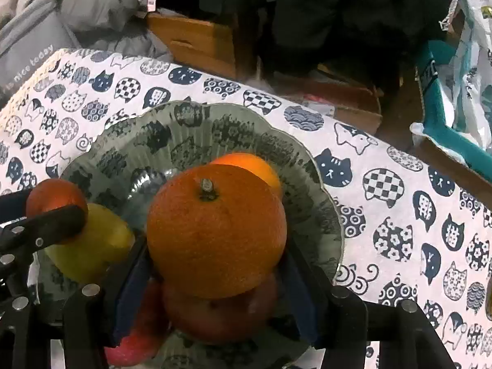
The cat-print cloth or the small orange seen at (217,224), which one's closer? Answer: The small orange.
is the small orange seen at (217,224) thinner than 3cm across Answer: No.
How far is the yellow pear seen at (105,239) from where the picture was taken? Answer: 17cm.
